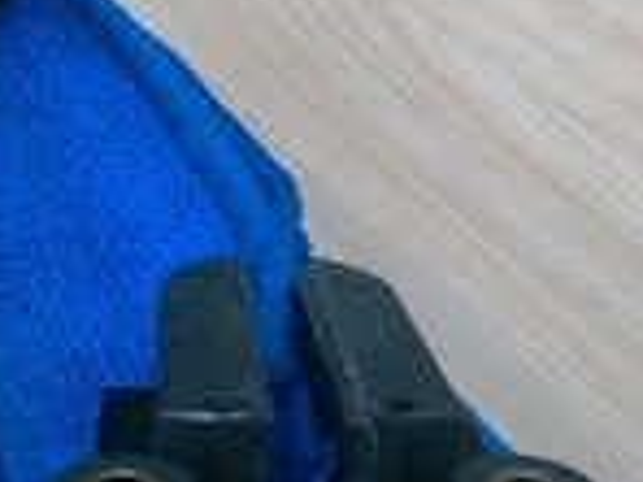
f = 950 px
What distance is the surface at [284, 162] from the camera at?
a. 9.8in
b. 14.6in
a

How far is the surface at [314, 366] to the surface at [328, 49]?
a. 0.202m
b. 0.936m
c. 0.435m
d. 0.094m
a

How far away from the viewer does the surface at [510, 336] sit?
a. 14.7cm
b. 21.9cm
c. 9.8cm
b

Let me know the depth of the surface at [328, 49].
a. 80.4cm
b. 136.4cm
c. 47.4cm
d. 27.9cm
d

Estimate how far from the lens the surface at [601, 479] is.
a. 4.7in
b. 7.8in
b

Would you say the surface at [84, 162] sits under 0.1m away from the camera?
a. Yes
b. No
b

